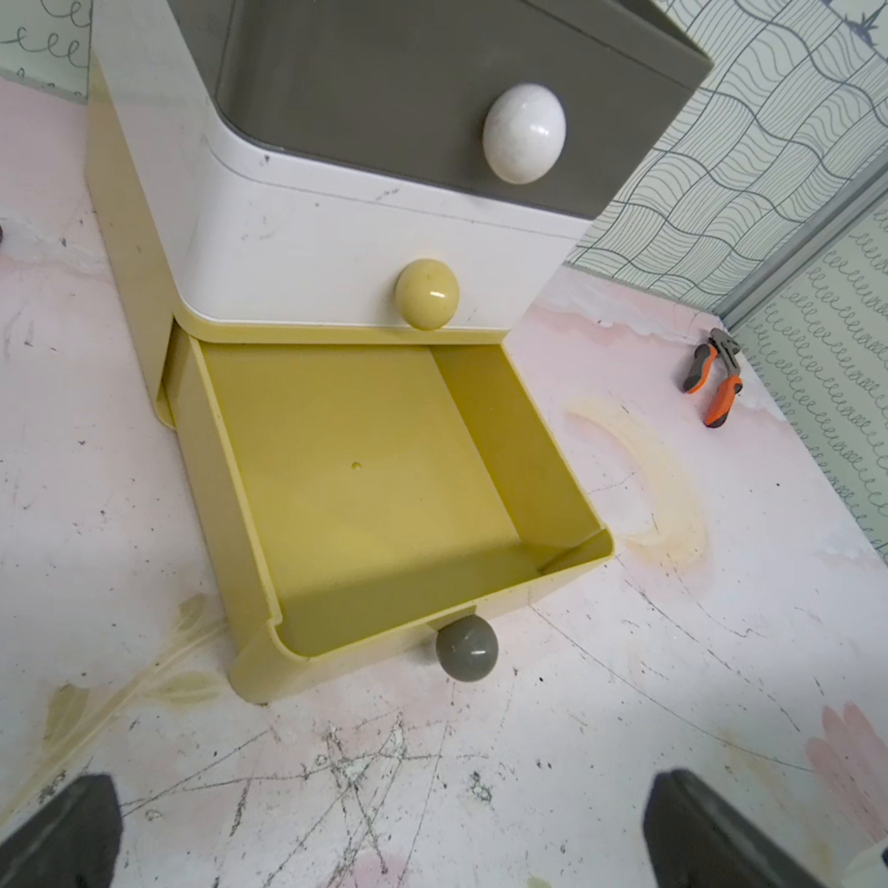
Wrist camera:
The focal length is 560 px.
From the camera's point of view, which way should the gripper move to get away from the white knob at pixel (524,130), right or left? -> left
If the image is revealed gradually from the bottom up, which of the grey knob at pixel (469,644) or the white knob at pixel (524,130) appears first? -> the grey knob
